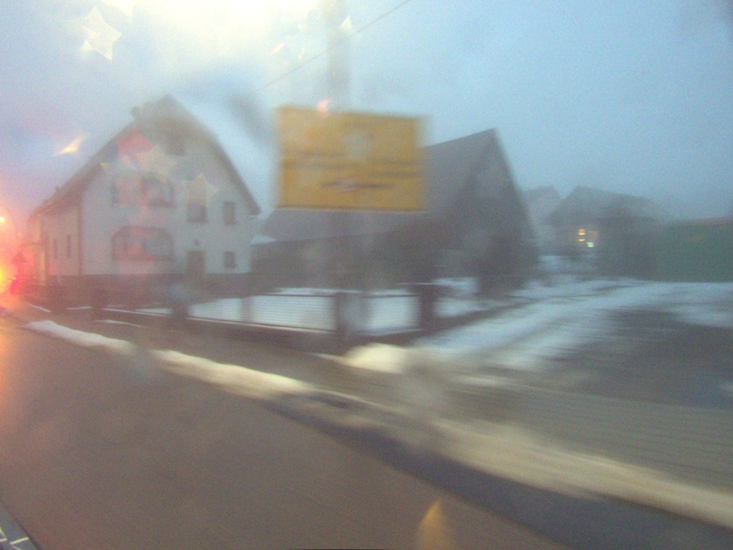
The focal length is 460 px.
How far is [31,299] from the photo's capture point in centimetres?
2351

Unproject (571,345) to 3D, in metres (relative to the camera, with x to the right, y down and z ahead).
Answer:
(3.44, 1.15, 7.85)

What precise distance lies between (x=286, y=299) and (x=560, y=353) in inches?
344

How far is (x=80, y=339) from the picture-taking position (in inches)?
415

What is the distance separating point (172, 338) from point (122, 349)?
5.24ft

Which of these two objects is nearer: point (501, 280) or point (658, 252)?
point (501, 280)

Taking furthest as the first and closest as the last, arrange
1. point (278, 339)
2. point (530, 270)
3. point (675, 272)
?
point (675, 272)
point (530, 270)
point (278, 339)

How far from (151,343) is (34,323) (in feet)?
31.9

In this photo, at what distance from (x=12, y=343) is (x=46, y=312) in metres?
10.8

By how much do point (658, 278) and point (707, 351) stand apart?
13.6 m

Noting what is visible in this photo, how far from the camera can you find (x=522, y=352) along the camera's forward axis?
7742 mm

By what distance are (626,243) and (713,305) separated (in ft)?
30.0

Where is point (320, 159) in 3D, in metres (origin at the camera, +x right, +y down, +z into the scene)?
(-0.25, -0.60, 2.45)

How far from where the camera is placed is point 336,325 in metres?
9.13

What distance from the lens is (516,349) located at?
26.5 ft

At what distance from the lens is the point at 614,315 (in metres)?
10.3

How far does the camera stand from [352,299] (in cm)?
1430

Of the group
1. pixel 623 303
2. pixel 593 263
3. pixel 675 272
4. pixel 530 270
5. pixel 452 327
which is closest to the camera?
pixel 452 327

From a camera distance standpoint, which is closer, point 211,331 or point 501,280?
point 211,331

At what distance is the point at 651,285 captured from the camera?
16272 mm

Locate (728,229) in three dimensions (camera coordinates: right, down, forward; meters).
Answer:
(13.07, -1.61, 17.19)

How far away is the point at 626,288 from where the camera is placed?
15.4m

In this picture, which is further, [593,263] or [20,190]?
[593,263]
